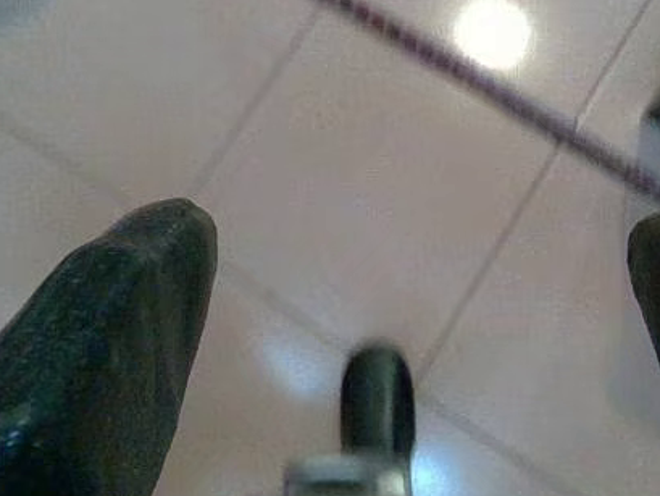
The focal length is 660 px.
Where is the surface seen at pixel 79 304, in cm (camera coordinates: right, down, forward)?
(-2.5, 0.6, 6.9)

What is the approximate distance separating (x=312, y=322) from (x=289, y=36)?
302 millimetres

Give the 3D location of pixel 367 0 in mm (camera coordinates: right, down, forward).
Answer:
(38, -262, 665)

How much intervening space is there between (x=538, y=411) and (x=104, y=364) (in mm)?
627

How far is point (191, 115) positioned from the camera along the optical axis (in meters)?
0.69

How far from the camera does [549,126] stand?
0.64 m

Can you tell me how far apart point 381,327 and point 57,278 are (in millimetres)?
594

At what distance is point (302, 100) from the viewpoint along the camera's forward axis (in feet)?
2.21

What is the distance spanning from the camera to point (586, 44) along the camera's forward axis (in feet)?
2.11

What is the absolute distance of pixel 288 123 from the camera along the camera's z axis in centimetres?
67.5

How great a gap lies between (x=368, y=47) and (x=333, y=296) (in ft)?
0.86

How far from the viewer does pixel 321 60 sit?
67.5 cm

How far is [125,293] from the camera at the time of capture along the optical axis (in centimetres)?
7.1

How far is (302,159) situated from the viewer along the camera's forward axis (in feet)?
2.20

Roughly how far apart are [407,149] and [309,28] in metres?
0.17

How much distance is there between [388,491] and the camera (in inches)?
13.10

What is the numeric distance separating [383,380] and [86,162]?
382 mm

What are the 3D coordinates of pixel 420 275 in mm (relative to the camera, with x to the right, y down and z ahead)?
(91, 27, 652)
